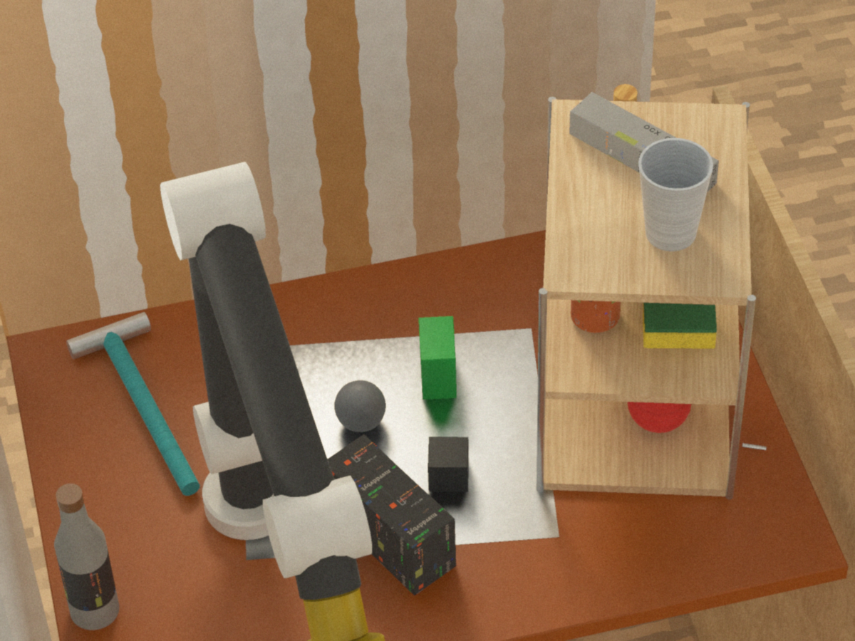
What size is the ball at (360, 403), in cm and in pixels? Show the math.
Actual size ≈ 6.4 cm
Edges: (360, 380), (360, 431)
Size in the image = 431 − 380 = 51 px
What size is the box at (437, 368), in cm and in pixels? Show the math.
Actual size ≈ 10.6 cm
Edges: (436, 317), (439, 398)
Size in the image = √((439 − 436)² + (398 − 317)²) = 81 px
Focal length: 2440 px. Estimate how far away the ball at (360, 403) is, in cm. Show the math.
Distance = focal length × actual size ÷ size in the image = 2440 × 6.4 ÷ 51 = 306.2 cm
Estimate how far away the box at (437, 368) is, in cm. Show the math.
Distance = focal length × actual size ÷ size in the image = 2440 × 10.6 ÷ 81 = 319.3 cm
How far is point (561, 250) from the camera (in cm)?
283.0
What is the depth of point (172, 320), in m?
3.27
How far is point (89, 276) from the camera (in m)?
3.51
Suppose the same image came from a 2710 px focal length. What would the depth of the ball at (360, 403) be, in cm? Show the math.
Distance = focal length × actual size ÷ size in the image = 2710 × 6.4 ÷ 51 = 340.1 cm
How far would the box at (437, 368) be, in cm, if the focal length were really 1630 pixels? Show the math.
Distance = focal length × actual size ÷ size in the image = 1630 × 10.6 ÷ 81 = 213.3 cm
